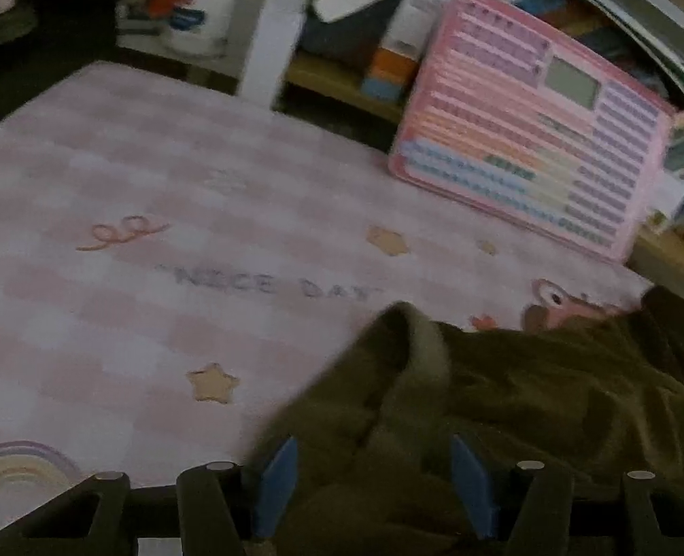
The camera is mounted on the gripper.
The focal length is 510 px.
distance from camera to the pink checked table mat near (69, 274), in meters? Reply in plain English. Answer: The camera depth at the pink checked table mat near (69, 274) is 0.269 metres.
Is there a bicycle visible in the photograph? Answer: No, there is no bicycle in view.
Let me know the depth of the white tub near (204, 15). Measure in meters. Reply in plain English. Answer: From the lens, the white tub near (204, 15) is about 0.497 metres away.
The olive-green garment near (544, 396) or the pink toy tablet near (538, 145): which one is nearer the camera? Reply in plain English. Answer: The olive-green garment near (544, 396) and the pink toy tablet near (538, 145) differ in depth, and the closer of them is the olive-green garment.
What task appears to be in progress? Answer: Handling or folding a piece of fabric
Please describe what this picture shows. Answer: A dark olive-brown piece of fabric lies before a gripper on a pink and white checked surface, with a pink-framed panel covered in colourful rows and shelves of items behind it.
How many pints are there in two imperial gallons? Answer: There are sixteen pints in two imperial gallons.
